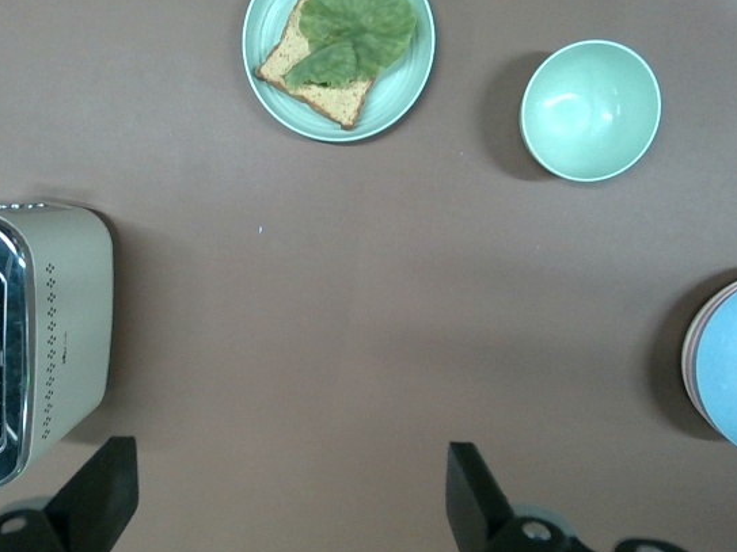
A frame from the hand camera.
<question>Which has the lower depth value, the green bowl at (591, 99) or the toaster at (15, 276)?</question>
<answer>the toaster</answer>
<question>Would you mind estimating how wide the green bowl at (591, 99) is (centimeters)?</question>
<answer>13.6 centimeters</answer>
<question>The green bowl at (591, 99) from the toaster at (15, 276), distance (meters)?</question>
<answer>0.578 meters</answer>
